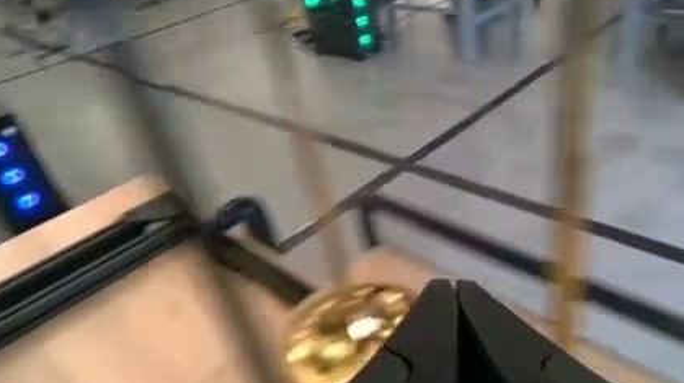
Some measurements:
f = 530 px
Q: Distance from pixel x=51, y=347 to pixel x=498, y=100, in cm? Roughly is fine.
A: Just about 250 cm.
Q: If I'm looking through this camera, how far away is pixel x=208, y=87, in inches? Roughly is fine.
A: I'd estimate 143 in.
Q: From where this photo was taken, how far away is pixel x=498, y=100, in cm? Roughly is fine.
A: It's about 268 cm away.
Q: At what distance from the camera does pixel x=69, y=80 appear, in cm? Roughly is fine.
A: Roughly 431 cm.
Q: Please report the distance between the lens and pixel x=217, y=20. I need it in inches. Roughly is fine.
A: Roughly 204 in from the viewpoint.
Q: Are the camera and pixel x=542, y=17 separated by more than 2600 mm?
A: Yes.
